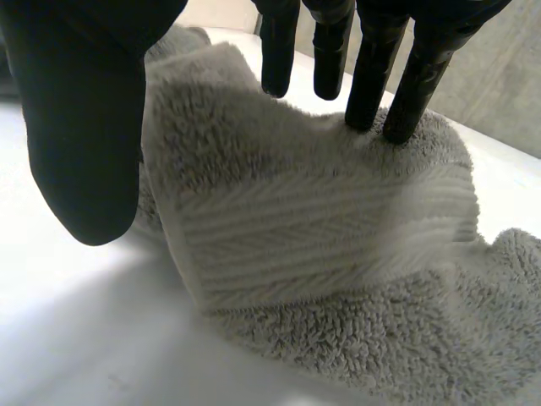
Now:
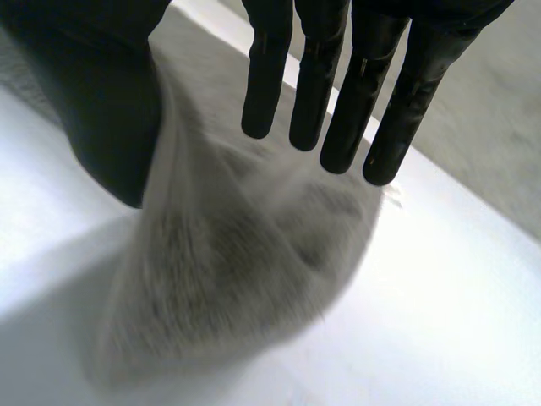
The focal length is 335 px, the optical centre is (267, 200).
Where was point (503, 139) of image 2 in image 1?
out of view
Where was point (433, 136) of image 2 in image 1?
out of view
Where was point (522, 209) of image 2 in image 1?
out of view
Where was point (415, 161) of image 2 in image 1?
out of view
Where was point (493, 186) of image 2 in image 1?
out of view
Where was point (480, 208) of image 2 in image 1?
out of view
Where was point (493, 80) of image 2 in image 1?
out of view
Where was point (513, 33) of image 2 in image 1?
out of view
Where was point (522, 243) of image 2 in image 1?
out of view
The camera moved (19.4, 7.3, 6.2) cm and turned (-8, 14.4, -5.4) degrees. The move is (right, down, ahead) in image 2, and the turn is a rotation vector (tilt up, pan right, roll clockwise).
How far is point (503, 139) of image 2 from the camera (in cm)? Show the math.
Same point in image 1: out of view, so can't triangulate
Depth by eye ≈ 53.2 cm
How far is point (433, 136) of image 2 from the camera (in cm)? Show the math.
Same point in image 1: out of view, so can't triangulate
Depth by eye ≈ 57.7 cm
